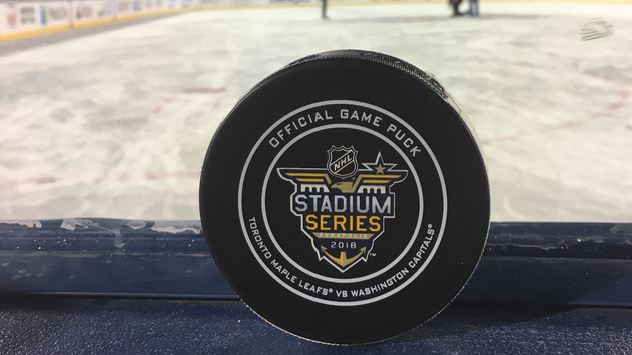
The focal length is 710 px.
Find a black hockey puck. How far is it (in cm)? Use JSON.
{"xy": [345, 197], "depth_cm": 19.0}
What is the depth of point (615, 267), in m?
0.220
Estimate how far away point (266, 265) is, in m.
0.188
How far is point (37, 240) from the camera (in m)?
0.236
